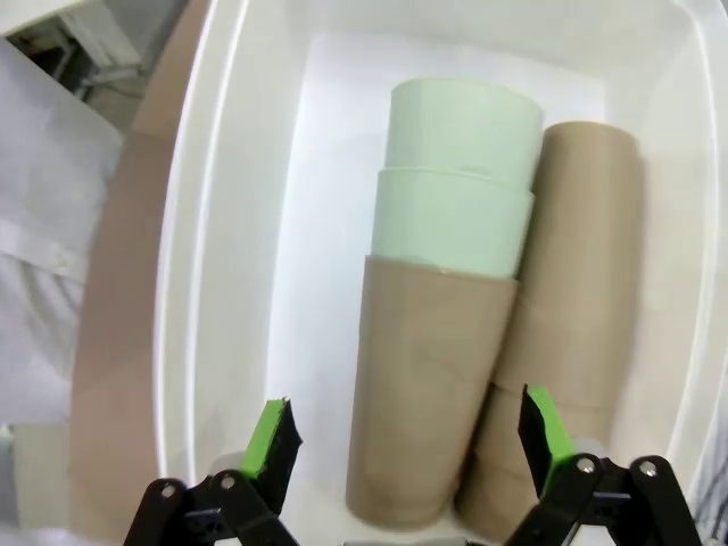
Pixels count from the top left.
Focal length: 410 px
Distance from the surface at (x=65, y=373) to the surface at (x=64, y=47)? No need to be exact. Use a full sentence. The estimated distance from the surface at (x=65, y=373) to the surface at (x=64, y=47) is 96 in.
How far does the camera sit from the surface at (x=64, y=47)? No need to be exact. Use a full sentence. The surface at (x=64, y=47) has a depth from the camera of 66 in.
Guess how far the surface at (x=73, y=435) is from the lens. No need to be exact. Use a full sentence. In this image, the depth of the surface at (x=73, y=435) is roughly 14 in.
Of the surface at (x=654, y=512) and the surface at (x=129, y=344), which has the smaller depth? Use a full sentence. Checking the surface at (x=654, y=512) against the surface at (x=129, y=344), the one with less depth is the surface at (x=654, y=512).
the depth at the surface at (x=65, y=373)? No need to be exact. Use a full sentence. The z-distance from the camera to the surface at (x=65, y=373) is 14 in.
How far off is the surface at (x=32, y=338) from whoever took this picture? No need to be exact. Use a full sentence. The surface at (x=32, y=338) has a depth from the camera of 13 in.
